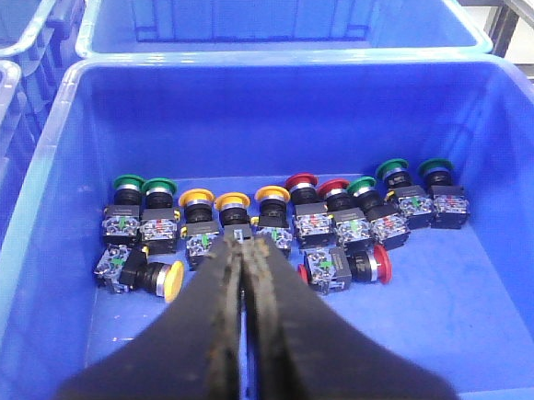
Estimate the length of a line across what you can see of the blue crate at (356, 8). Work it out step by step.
True size ≈ 42.7 cm
Opposite edges: (86, 10), (463, 10)
Size in pixels = 463 - 86 = 377 px
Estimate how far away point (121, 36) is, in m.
0.611
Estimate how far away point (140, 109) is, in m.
0.451
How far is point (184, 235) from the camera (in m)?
0.455
